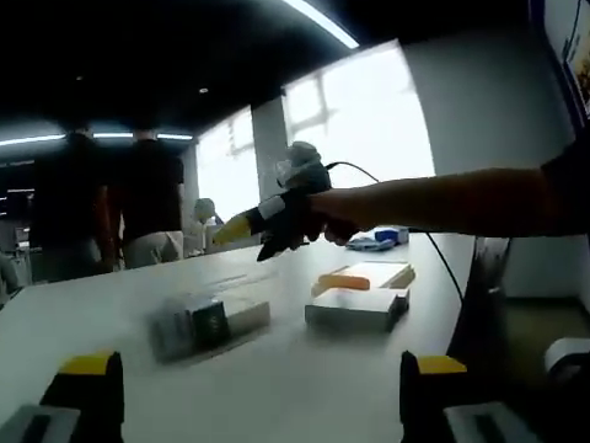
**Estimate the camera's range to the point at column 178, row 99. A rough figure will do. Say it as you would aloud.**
Three hundred forty-three centimetres

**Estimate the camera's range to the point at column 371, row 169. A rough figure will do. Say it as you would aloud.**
Two hundred sixty-eight centimetres

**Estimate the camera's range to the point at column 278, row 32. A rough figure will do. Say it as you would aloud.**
Two hundred forty-five centimetres

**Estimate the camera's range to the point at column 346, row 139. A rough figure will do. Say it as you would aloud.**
Two hundred eighty-five centimetres

